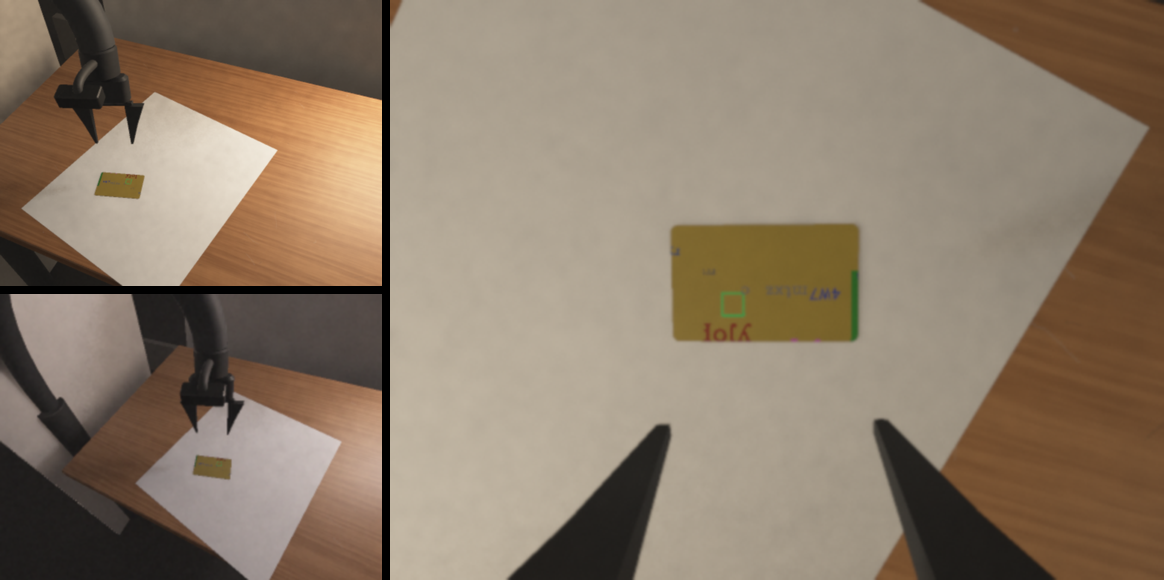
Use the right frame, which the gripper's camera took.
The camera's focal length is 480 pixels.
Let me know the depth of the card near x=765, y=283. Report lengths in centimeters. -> Maybe 22.0 centimeters.
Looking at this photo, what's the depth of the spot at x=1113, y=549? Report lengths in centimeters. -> 22.4 centimeters.
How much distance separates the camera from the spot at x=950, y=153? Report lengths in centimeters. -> It's roughly 21.3 centimeters from the lens.
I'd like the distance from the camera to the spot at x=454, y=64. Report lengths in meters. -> That's 0.220 meters.
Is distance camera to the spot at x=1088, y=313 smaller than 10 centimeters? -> no
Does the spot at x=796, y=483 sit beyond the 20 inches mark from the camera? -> no
